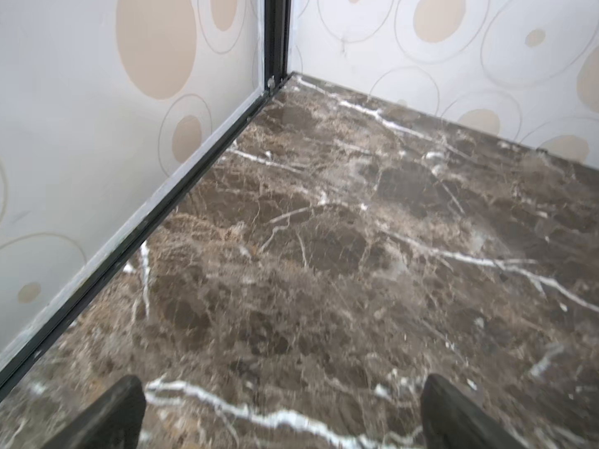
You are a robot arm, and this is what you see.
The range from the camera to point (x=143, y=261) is 0.235 metres.
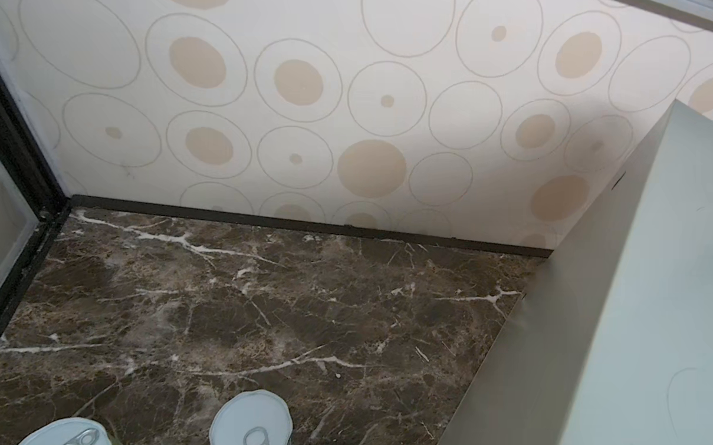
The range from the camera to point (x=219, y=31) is 0.489 metres.
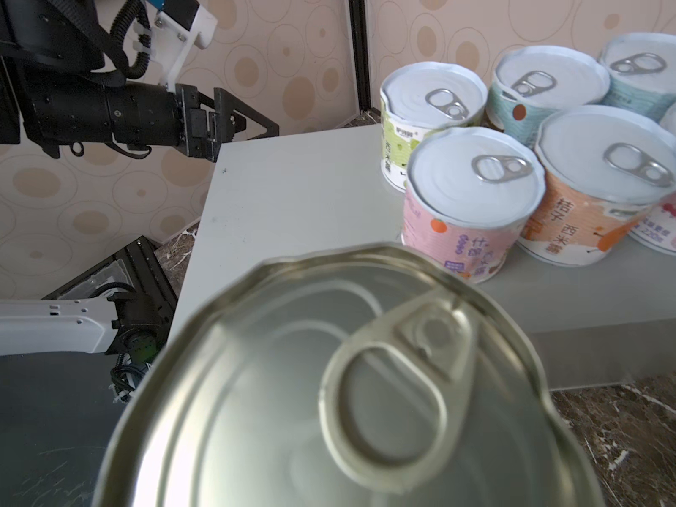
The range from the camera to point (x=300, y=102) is 0.804 metres.
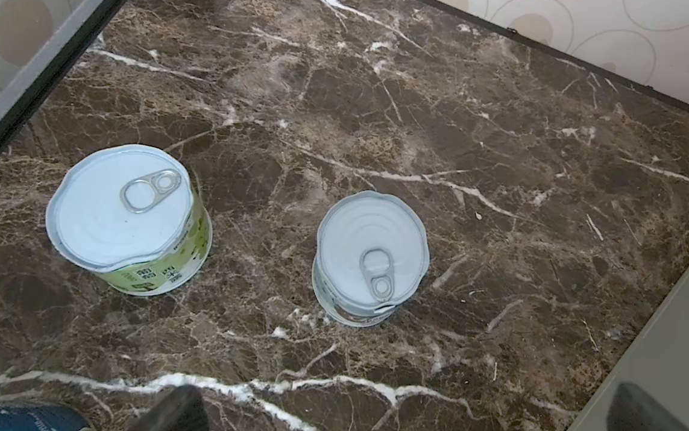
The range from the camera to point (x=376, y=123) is 0.372 metres.
